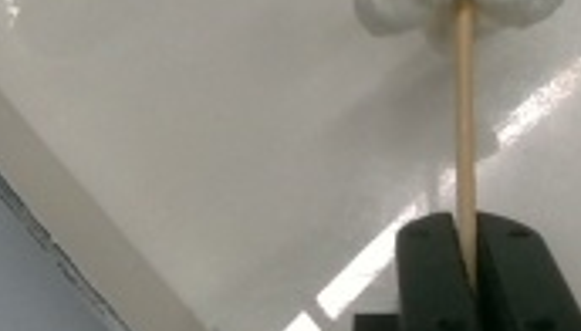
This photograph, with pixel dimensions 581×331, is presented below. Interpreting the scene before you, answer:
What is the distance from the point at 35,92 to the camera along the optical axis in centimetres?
13.5

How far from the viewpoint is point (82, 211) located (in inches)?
4.76

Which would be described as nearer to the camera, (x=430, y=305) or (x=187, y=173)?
(x=430, y=305)

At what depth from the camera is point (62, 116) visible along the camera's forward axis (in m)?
0.133

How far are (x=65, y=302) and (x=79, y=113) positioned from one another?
0.109 feet

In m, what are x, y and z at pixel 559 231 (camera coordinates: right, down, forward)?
(0.045, 0.011, 0.116)

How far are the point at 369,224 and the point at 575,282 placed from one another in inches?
1.37

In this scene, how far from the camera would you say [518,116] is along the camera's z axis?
0.125m

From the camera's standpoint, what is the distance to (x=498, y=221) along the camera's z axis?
9.3 cm

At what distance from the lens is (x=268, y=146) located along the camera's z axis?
0.127 metres

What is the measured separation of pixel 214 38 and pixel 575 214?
0.071 meters

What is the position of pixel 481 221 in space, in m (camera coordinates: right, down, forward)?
(0.025, 0.007, 0.094)

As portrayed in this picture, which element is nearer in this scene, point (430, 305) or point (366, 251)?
point (430, 305)

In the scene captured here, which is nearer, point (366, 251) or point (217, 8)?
point (366, 251)

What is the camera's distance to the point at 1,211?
0.420 ft

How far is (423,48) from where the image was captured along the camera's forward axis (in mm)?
132

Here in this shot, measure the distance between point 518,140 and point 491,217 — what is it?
1.34 inches

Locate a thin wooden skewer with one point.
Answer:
[464,96]
